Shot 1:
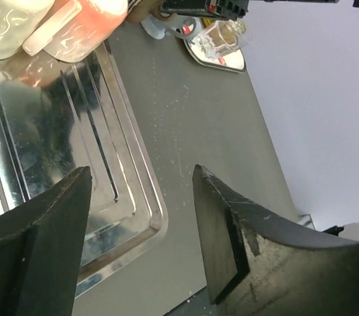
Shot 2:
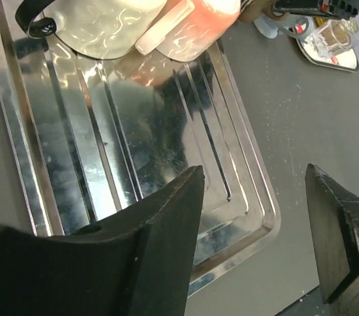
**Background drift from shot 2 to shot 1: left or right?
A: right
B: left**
B

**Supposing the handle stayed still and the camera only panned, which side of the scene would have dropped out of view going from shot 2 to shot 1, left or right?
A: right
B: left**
B

